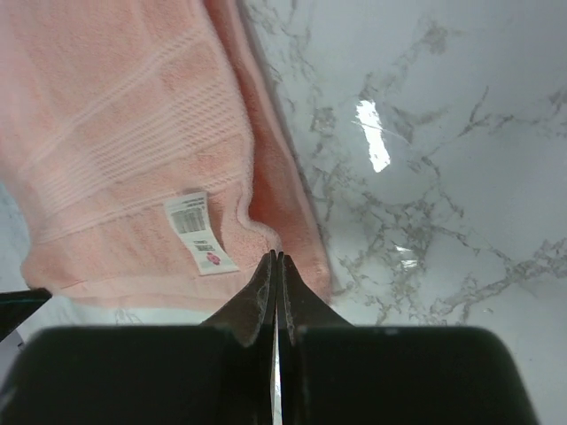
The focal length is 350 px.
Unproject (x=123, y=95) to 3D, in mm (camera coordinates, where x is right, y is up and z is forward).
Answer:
(-90, 67, 195)

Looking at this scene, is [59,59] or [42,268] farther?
[42,268]

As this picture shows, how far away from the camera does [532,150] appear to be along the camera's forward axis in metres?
0.11

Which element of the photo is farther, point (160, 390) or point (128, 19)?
point (128, 19)

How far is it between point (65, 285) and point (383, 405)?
15.33 inches

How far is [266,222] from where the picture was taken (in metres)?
0.17

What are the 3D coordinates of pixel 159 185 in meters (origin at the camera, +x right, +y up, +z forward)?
(-0.074, 0.017, 0.209)

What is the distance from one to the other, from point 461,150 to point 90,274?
0.31 metres

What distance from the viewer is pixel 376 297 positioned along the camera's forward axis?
6.35 inches

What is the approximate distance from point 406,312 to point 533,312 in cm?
4.8

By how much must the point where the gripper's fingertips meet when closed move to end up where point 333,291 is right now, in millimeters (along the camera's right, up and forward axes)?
(28, -19, 25)

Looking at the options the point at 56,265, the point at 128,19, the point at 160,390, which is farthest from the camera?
the point at 56,265

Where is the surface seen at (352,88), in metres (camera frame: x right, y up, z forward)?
(0.027, 0.047, 0.131)

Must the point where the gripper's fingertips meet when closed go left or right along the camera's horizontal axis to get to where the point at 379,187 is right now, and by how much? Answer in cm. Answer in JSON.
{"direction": "right", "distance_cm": 4.1}

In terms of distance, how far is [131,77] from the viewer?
0.608ft

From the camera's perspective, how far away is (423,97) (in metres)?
0.12

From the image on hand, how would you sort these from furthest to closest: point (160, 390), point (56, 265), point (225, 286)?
point (56, 265), point (225, 286), point (160, 390)

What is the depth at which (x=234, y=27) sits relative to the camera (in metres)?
0.14

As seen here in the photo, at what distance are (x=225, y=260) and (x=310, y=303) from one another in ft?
0.37

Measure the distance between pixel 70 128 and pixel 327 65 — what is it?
0.20 meters

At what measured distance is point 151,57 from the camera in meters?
0.17

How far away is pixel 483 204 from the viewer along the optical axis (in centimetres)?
12.1

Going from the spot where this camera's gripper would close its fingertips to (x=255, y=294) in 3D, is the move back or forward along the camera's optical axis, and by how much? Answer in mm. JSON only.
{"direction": "back", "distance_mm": 51}

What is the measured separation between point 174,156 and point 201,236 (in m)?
0.05

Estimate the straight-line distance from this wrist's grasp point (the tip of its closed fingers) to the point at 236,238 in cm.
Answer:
4.2

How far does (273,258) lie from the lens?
0.447ft

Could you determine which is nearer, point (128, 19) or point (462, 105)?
point (462, 105)
